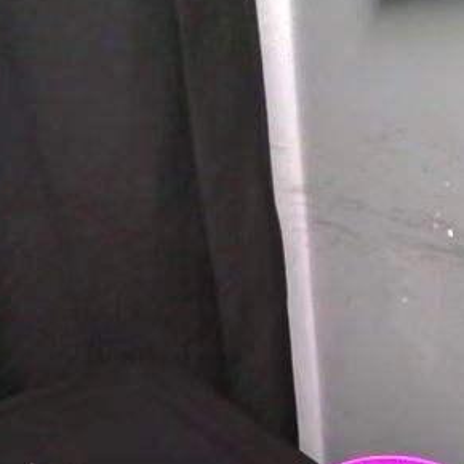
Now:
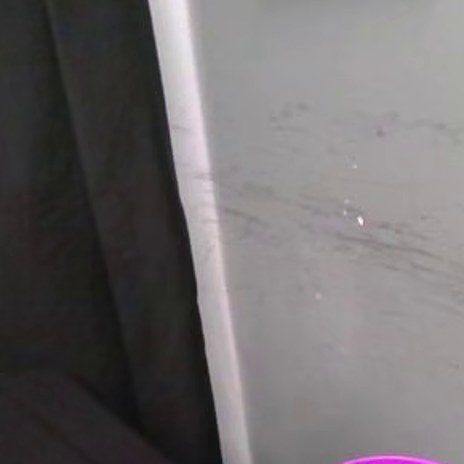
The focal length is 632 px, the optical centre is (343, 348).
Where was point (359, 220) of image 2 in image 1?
[449, 232]
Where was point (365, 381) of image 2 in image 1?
[446, 378]
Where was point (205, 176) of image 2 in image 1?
[298, 190]
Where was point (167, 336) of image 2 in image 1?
[260, 334]
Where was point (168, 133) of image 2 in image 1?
[269, 151]
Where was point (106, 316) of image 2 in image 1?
[209, 313]
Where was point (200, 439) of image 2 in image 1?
[282, 430]
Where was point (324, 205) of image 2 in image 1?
[415, 218]
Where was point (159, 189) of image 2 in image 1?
[260, 201]
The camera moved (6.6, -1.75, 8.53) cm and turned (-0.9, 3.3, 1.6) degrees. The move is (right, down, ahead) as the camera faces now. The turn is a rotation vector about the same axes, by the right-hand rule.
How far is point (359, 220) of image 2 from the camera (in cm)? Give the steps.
In image 1: (449, 232)
Lens distortion: small
With the camera's turn undone = (449, 232) rotated by (0.9, -3.3, -1.6) degrees = (409, 220)
Parallax in x = 409 - 359 = 50 px
Pixels from centre = 409 - 343 = 66 px
Depth = (focal length * move right - pixels from centre * move ahead) / parallax = (632 * 6.6 - 66 * 8.53) / 50 = (4171.2 - 562.98) / 50 = 3608.22 / 50 = 72.2 cm
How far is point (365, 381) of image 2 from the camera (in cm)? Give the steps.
In image 1: (446, 378)
Lens distortion: small
With the camera's turn undone = (446, 378) rotated by (0.9, -3.3, -1.6) degrees = (410, 366)
Parallax in x = 410 - 365 = 45 px
Pixels from centre = 410 - 343 = 67 px
Depth = (focal length * move right - pixels from centre * move ahead) / parallax = (632 * 6.6 - 67 * 8.53) / 45 = (4171.2 - 571.51) / 45 = 3599.69 / 45 = 80.0 cm
